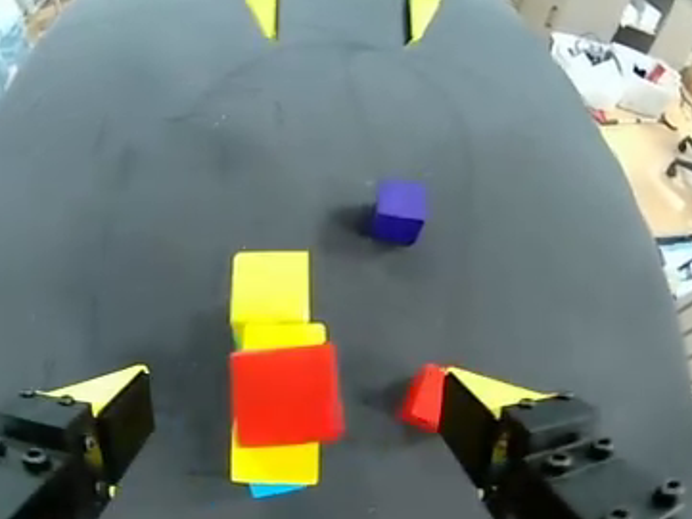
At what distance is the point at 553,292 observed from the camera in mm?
272

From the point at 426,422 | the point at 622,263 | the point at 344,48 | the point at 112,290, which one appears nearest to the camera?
the point at 426,422

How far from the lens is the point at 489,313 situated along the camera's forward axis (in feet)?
0.854

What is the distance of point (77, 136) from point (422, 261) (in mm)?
319

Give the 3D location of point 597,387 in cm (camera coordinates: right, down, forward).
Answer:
(18.3, 9.5, 24.0)

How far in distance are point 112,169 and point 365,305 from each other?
229 mm

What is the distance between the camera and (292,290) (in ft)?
0.520

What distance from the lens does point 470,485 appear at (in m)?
0.208

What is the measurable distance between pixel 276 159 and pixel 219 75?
0.417 ft

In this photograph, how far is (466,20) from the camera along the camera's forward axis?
1.432 ft

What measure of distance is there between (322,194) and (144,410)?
220 millimetres

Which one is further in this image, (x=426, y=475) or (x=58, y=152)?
(x=58, y=152)

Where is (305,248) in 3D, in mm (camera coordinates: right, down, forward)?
(-27, -8, 270)

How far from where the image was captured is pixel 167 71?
0.345 meters

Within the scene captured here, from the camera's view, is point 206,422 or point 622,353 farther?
point 622,353

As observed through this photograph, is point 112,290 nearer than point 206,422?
No

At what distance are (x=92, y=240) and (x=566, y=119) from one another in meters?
0.456

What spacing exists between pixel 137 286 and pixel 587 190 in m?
0.380

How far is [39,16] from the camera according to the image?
166.0 centimetres

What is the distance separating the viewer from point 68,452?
0.055m

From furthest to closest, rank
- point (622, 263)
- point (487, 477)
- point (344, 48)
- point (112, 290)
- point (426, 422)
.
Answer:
point (344, 48) → point (622, 263) → point (112, 290) → point (426, 422) → point (487, 477)

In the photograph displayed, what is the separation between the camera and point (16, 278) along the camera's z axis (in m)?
0.232

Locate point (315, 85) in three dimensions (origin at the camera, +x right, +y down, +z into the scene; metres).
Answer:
(-0.026, -0.160, 0.347)
